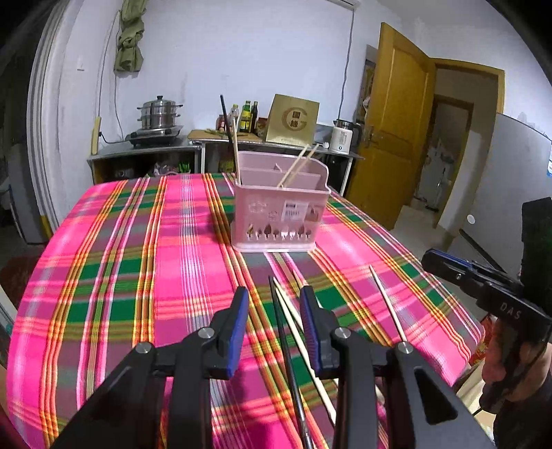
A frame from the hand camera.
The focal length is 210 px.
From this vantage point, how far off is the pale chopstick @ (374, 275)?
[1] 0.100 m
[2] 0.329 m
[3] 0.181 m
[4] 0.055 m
[2]

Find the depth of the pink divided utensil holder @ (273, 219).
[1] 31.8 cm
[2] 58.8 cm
[1]

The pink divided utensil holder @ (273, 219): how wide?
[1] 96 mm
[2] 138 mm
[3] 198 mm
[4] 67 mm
[2]

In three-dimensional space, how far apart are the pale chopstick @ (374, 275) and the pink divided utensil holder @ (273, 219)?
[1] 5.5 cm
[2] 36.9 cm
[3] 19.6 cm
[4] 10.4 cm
[3]

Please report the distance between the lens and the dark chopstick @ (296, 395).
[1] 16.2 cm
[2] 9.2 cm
[1]

